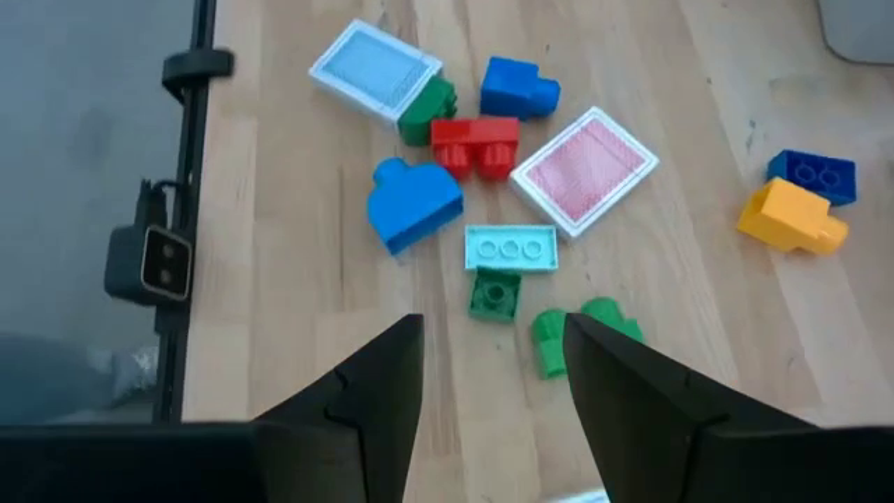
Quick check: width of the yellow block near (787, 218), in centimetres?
4.1 cm
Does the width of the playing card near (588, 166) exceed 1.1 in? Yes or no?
yes
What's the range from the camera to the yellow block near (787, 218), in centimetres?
29.5 cm
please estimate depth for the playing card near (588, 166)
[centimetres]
32.7 cm
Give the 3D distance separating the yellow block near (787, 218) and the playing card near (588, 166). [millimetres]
132 mm
